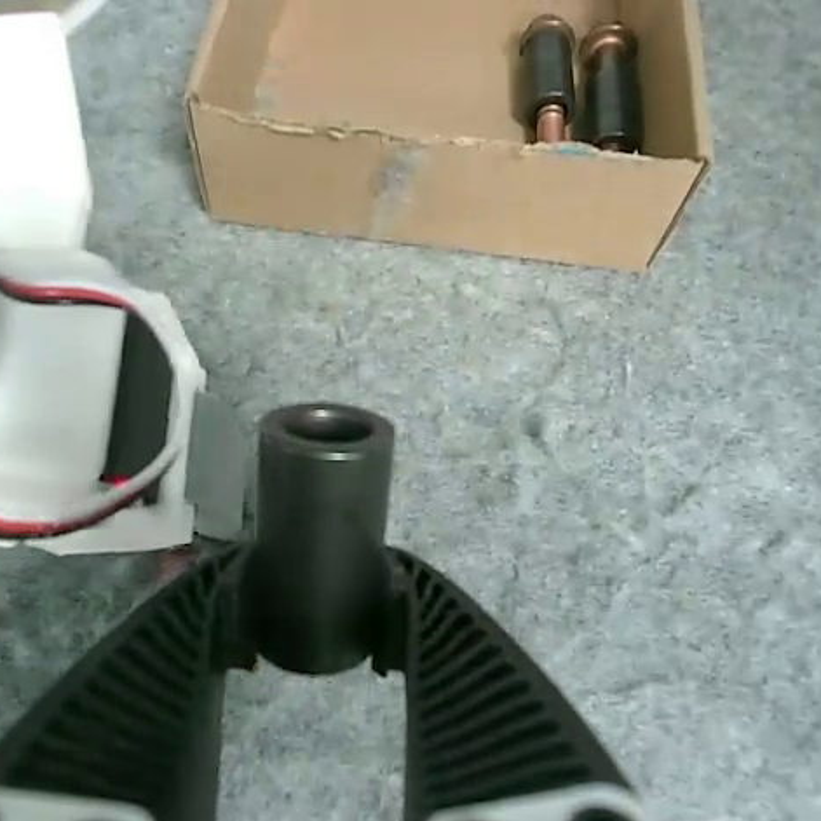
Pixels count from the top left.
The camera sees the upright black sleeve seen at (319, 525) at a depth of 10 cm.
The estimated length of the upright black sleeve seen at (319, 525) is 4 cm.
